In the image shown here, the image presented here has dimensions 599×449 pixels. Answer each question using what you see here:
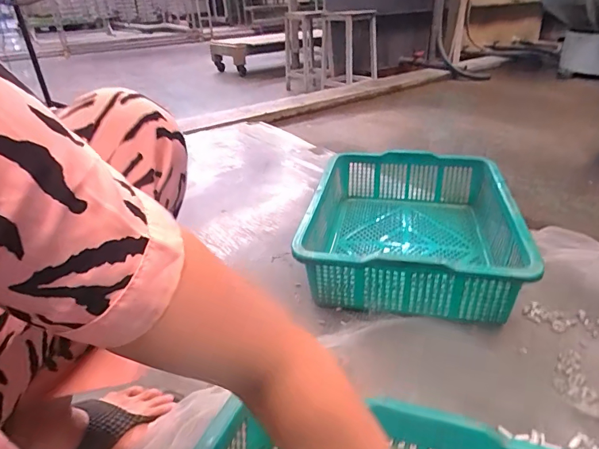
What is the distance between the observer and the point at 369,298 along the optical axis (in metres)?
0.673

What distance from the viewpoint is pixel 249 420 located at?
1.328ft

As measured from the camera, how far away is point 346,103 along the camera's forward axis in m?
2.465

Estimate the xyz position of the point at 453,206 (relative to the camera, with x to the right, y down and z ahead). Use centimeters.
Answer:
(38.3, -4.5, 101.1)

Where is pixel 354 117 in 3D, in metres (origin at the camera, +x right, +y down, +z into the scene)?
(0.313, -0.611, 2.325)

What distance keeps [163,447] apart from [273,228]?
1.901 ft

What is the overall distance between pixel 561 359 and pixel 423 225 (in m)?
0.407

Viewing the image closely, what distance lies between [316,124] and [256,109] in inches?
13.56

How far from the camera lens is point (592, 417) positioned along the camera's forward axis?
510mm

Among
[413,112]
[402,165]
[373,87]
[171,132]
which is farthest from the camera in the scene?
[373,87]

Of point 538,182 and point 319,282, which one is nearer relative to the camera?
point 319,282

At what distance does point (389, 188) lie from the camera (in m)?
1.095

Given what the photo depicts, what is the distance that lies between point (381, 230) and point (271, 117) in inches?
58.61

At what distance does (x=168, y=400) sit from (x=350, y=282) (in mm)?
315

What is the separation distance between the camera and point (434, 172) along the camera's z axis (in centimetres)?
101.1

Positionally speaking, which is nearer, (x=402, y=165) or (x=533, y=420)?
(x=533, y=420)

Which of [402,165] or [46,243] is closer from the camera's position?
[46,243]

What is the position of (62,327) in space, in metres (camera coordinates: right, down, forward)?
(-0.104, 0.045, 0.180)

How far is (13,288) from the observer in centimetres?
16.0

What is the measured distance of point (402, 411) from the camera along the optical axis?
39.3 centimetres

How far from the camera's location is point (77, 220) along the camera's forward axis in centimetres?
16.2

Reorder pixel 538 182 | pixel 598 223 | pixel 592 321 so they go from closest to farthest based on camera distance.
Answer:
1. pixel 592 321
2. pixel 598 223
3. pixel 538 182
